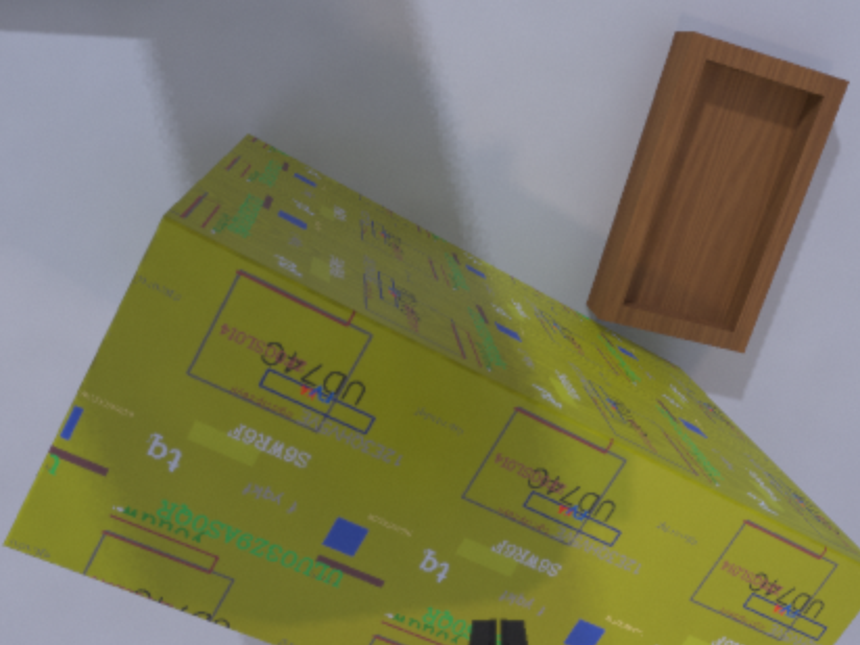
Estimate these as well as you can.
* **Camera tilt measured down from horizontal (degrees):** 71
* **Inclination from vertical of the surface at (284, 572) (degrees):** 90
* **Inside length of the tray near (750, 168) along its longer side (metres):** 0.10
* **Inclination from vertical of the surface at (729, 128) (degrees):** 90
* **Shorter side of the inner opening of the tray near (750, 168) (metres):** 0.05
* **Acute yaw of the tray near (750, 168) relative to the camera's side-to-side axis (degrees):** 75
